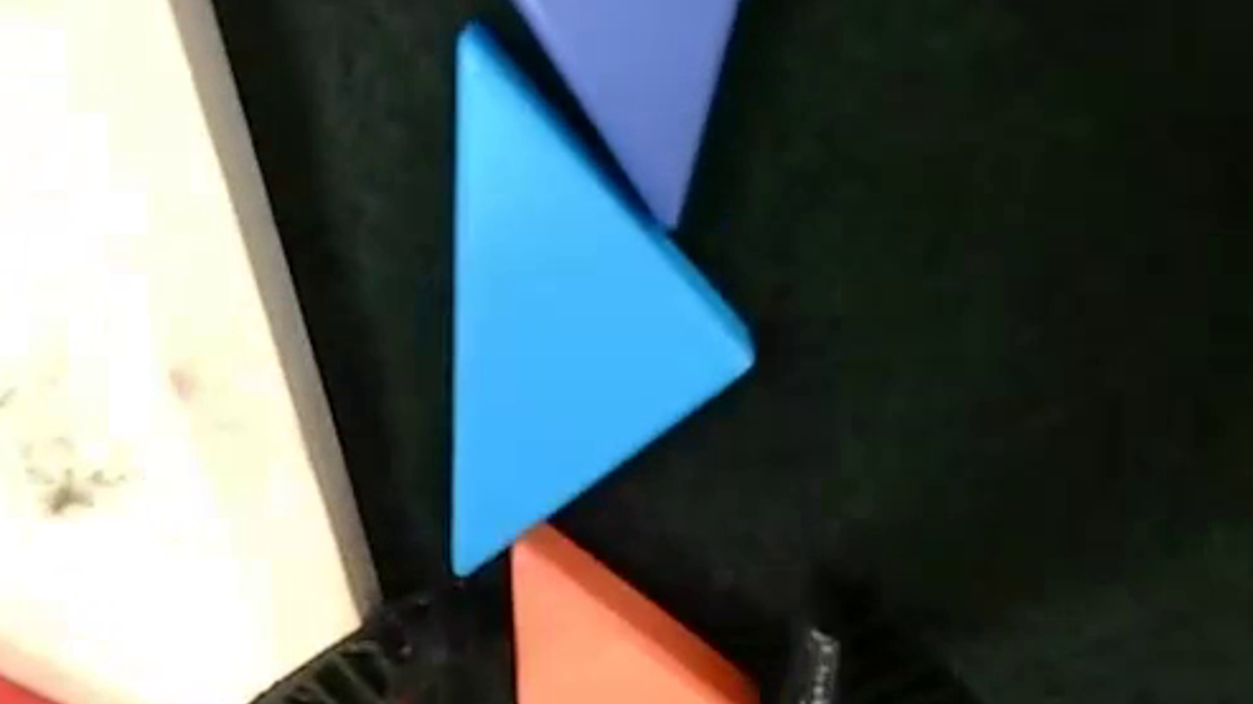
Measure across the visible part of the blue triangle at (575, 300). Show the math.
Real size ≈ 2.2 cm
Edge pixels: (454, 299), (723, 302)
Size in pixels = sqrt((723 - 454)^2 + (302 - 299)^2) = 269 px
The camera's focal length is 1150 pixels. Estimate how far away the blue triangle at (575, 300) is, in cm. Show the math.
Distance from the camera = focal length * real size / size in pixels = 1150 * 2.2 / 269 = 9.4 cm
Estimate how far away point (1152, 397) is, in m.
0.10
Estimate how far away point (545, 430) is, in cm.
10.0
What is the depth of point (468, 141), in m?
0.09
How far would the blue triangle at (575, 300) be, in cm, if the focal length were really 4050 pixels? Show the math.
Distance from the camera = focal length * real size / size in pixels = 4050 * 2.2 / 269 = 33.1 cm
